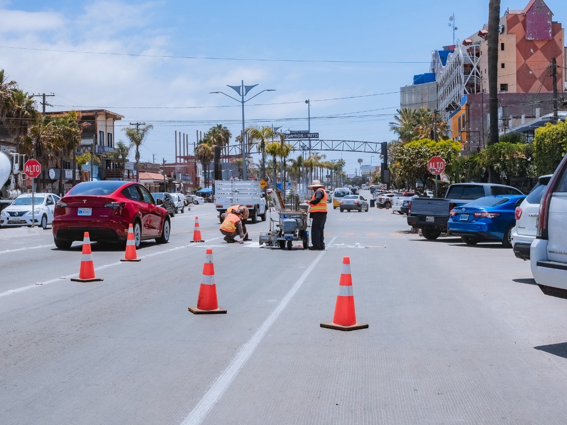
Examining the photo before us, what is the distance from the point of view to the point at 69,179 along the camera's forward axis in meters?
72.8

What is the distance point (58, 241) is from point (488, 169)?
93.5 feet

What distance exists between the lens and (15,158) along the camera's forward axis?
33933mm

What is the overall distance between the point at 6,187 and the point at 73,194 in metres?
18.8

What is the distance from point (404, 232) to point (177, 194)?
36.2m

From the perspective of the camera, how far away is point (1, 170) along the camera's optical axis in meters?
30.9

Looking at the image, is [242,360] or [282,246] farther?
[282,246]

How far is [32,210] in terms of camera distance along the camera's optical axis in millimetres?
28770

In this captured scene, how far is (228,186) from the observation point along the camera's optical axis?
34.8 meters

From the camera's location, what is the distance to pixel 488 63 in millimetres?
27812

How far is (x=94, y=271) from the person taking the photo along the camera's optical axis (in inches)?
469

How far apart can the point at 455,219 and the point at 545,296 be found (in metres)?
9.32

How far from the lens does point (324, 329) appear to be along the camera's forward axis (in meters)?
7.77

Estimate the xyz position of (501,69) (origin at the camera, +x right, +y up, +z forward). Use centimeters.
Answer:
(2577, 1698, 8019)

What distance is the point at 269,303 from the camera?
9451mm

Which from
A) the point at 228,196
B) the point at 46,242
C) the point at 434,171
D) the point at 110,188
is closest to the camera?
the point at 110,188

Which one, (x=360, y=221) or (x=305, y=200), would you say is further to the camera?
(x=360, y=221)

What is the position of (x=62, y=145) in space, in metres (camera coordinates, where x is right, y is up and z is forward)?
(-16.57, 5.04, 50.27)

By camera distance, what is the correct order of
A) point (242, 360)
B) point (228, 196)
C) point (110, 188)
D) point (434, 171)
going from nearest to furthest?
point (242, 360)
point (110, 188)
point (434, 171)
point (228, 196)

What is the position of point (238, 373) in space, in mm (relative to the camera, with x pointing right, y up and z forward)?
(-388, -1395, 5823)

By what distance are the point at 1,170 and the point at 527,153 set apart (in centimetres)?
2807

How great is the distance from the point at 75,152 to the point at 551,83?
54171 millimetres

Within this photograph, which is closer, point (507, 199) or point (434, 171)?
point (507, 199)
